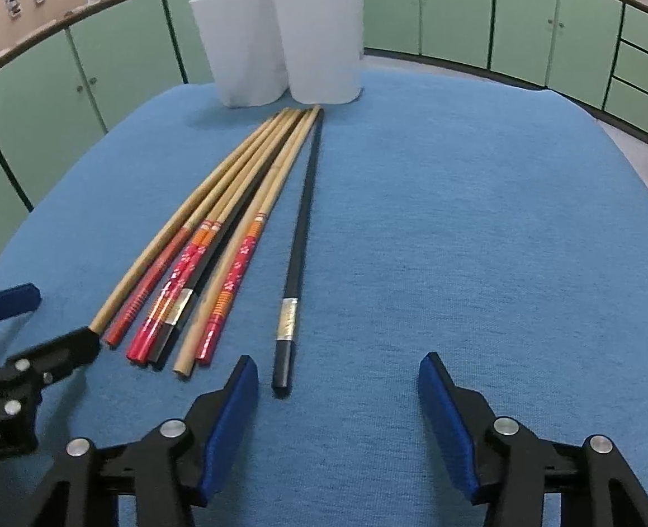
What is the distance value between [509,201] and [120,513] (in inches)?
9.62

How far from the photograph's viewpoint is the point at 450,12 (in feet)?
5.040

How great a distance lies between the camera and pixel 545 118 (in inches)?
10.06

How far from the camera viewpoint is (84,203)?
0.240 m

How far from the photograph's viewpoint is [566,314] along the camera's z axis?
125 millimetres

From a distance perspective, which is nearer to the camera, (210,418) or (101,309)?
(210,418)

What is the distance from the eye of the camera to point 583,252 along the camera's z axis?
0.146 meters

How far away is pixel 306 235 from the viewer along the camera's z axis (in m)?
0.172

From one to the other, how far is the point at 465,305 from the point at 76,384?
0.186 metres

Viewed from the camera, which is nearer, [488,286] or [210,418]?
[210,418]

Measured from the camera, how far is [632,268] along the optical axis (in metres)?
0.134

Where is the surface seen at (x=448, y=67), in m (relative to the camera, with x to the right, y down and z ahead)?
(0.773, -1.244, 1.822)

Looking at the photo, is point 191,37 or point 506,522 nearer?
point 506,522

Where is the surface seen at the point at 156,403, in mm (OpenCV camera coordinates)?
(-70, 57, 121)

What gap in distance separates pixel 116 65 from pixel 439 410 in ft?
4.991

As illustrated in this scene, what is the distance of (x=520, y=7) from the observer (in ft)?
4.073

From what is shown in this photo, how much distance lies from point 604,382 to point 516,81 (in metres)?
2.121

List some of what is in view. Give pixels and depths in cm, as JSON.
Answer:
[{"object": "twin-compartment white plastic holder", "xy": [283, 42], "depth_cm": 24.6}]
